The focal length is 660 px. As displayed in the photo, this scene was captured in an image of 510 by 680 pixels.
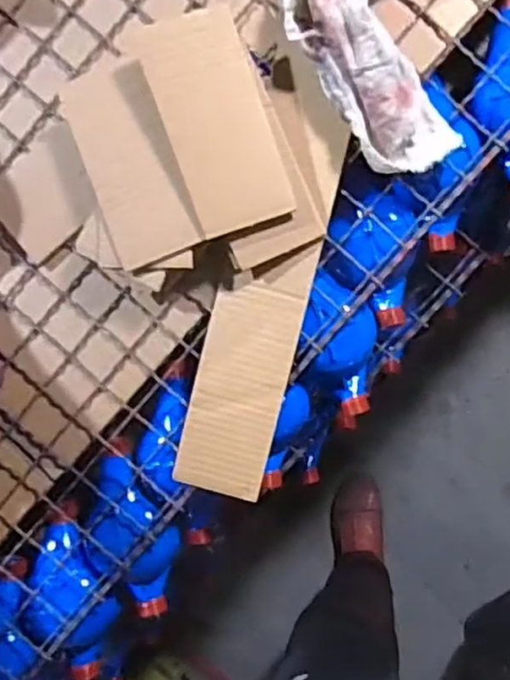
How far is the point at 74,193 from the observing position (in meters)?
0.58

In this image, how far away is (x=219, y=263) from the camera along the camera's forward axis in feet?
1.82

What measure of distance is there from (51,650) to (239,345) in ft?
1.02

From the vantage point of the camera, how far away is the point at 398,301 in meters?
0.57

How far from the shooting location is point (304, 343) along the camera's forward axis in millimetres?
539

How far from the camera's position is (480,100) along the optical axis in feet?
1.79

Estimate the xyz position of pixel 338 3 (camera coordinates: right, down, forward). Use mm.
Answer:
(62, -230, 493)

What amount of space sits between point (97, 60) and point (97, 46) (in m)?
0.01

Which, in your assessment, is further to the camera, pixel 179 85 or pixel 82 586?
pixel 82 586

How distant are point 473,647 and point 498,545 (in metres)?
0.20

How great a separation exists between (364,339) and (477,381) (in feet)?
2.28

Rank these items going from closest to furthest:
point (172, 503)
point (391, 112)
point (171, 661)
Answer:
point (391, 112)
point (172, 503)
point (171, 661)

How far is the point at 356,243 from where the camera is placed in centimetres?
54.2

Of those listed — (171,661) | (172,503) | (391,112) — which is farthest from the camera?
(171,661)

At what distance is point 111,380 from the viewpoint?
57.4 centimetres

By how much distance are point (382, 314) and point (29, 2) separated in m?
0.38

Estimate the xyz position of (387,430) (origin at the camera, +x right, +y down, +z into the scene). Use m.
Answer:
(0.251, 0.171, 1.192)

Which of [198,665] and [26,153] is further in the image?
[198,665]

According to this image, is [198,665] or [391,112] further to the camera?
[198,665]

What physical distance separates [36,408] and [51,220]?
0.508 ft

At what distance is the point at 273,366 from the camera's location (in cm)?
53.6

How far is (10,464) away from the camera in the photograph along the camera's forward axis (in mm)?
586

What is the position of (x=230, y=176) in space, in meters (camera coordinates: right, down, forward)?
(-0.014, -0.117, 0.514)
